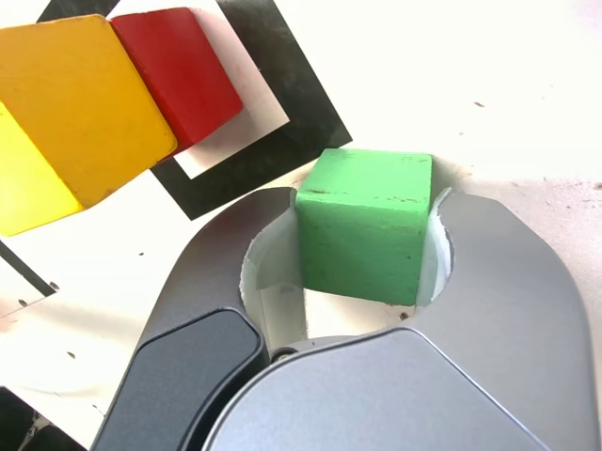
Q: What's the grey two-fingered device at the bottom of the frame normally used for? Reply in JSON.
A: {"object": "robot gripper", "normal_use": "grasping and holding objects"}
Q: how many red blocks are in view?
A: There is one red block in view.
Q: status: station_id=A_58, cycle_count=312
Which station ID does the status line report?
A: The station ID is A_58.
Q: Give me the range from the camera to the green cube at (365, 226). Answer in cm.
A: 10.9 centimetres
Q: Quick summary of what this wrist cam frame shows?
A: A grey two-fingered gripper is around a green block on a white surface, with yellow, orange and red blocks at the upper left by a thick black printed outline.
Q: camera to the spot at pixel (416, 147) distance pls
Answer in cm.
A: 13.5 centimetres
